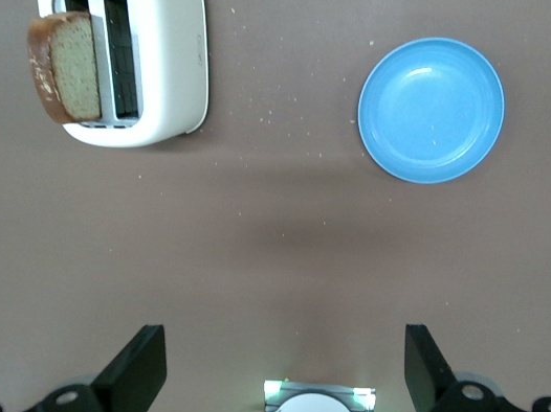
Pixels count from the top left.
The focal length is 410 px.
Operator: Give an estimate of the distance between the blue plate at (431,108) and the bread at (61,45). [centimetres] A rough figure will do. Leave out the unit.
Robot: 44
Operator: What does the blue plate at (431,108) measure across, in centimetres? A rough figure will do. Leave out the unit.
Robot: 20
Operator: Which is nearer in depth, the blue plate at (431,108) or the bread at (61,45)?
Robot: bread
